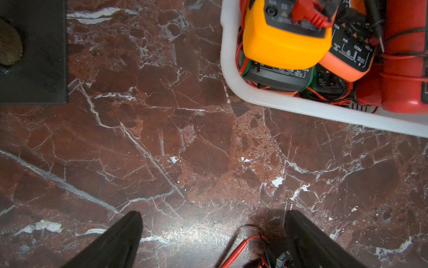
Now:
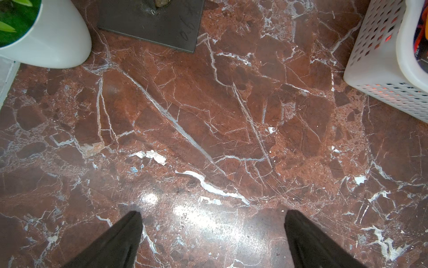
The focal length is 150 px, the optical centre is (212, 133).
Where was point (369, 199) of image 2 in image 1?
[291, 198]
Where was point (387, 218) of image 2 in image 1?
[313, 210]
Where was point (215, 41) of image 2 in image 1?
[89, 84]
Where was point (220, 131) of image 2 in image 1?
[118, 176]
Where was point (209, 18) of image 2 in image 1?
[77, 62]
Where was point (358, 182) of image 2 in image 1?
[276, 185]
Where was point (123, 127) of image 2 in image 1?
[1, 205]
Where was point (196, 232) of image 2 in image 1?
out of view
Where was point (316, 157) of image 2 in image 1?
[228, 173]
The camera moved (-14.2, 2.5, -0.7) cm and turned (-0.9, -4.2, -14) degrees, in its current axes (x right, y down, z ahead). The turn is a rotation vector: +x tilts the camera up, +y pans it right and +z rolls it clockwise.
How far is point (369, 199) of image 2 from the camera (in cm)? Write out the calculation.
Same point in image 1: (291, 198)
Lens distortion: small
With the camera's turn undone = (291, 198) rotated by (0.9, 4.2, 14) degrees = (286, 217)
Shift in x = 286 - 369 = -83 px
Pixels from centre = 286 - 212 = 74 px
Depth = (focal length × move right - pixels from centre × move ahead) / shift = (150 × (-14.2) - 74 × (-0.7)) / (-83) = (-2130 - (-51.8)) / (-83) = -2078.2 / (-83) = 25.0 cm
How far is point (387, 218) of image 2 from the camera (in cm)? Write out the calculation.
Same point in image 1: (313, 210)
Lens distortion: small, but non-square pixels can throw off triangulation
Estimated depth ≈ 25.6 cm
